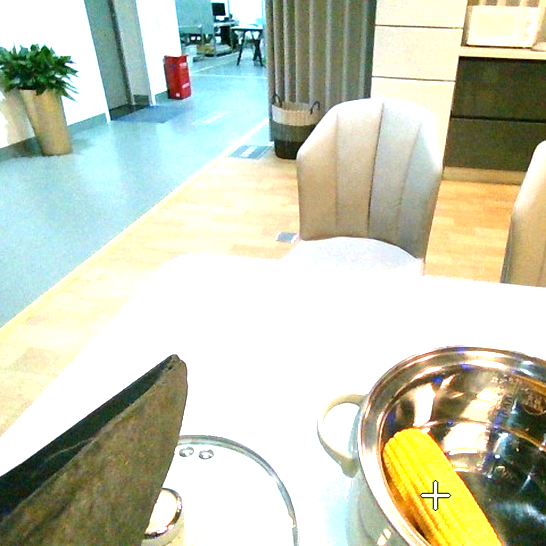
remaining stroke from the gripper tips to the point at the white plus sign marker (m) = 0.139
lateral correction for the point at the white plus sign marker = right
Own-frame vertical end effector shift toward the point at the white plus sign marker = down
